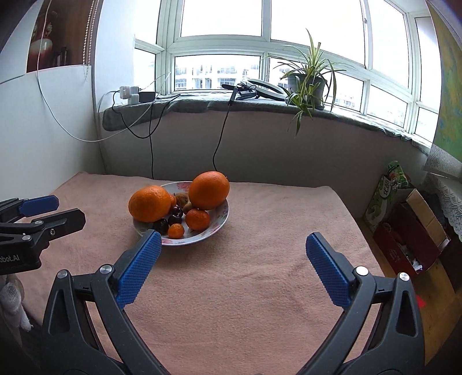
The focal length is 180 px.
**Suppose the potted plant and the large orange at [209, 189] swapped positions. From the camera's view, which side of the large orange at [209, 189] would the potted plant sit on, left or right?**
left

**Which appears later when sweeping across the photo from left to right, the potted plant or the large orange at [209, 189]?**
the potted plant

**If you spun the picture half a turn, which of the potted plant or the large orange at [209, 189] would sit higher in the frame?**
the large orange

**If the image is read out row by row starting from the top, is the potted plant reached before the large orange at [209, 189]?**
yes

